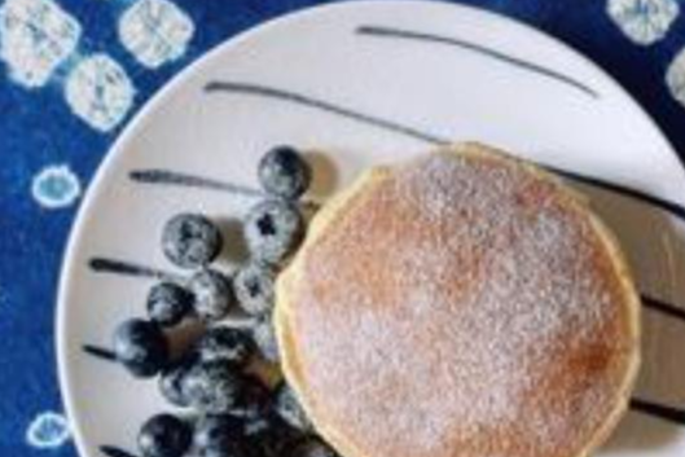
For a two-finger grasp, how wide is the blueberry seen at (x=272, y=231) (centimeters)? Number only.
1.6

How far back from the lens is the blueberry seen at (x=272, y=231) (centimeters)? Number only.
74.2

